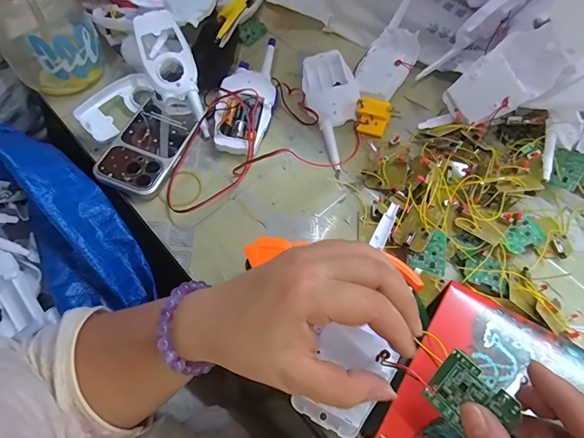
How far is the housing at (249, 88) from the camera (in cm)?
45.4
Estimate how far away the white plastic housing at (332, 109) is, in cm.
44.9
